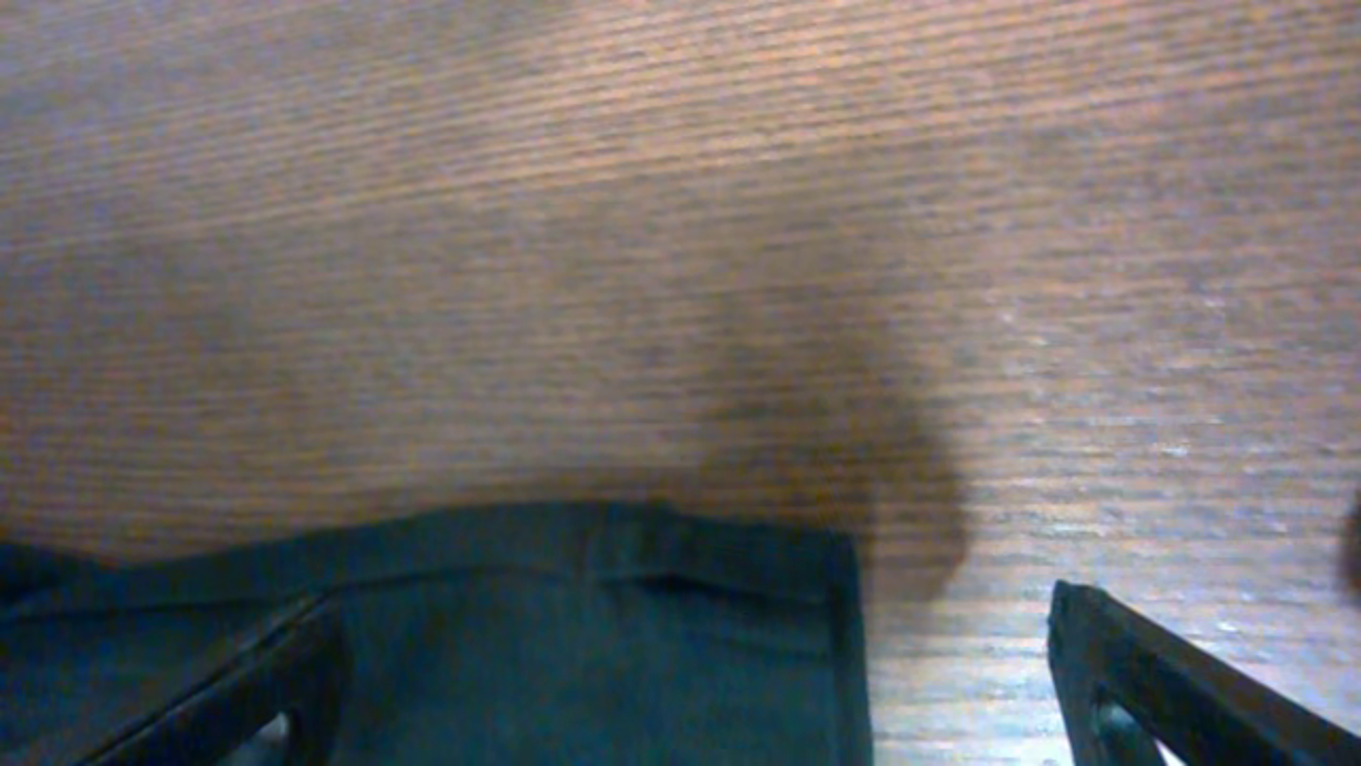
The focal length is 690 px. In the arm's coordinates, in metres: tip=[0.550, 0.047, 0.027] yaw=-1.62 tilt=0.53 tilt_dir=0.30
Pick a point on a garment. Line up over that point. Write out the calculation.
Garment: at (575, 630)
Going straight down, the gripper lands at: (708, 584)
Offset right in the picture ≈ -0.026 m
Offset up in the picture ≈ -0.010 m
Picture right, in the arm's axes = (cos(yaw), sin(yaw)) = (cos(-1.62), sin(-1.62)) = (-0.049, -0.999)
Picture up, in the arm's axes = (-sin(yaw), cos(yaw)) = (0.999, -0.049)
Move = offset right × picture right + offset up × picture up = -0.026 × (-0.049, -0.999) + (-0.010) × (0.999, -0.049) = (-0.009, 0.026) m
Target = tip + move = (0.550, 0.047) + (-0.009, 0.026) = (0.541, 0.073) m
Length of the move = √((-0.009)² + 0.026²) = 0.028 m
Already lined up (within 0.02 m)? 0.028 ≥ 0.02, so no
